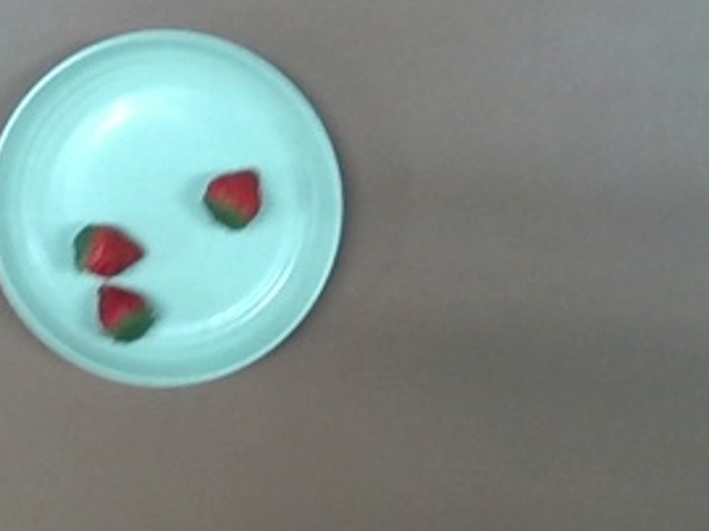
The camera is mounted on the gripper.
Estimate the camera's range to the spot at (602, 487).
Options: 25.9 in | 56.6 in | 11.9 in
25.9 in
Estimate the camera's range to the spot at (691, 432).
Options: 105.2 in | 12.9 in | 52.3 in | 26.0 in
26.0 in
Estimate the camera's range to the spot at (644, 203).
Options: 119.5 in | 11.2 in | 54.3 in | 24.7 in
24.7 in
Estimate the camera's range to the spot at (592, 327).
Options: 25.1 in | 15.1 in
25.1 in
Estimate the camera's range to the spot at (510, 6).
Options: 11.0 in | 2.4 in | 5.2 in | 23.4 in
23.4 in
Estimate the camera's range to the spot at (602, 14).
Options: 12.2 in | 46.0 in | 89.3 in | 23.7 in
23.7 in
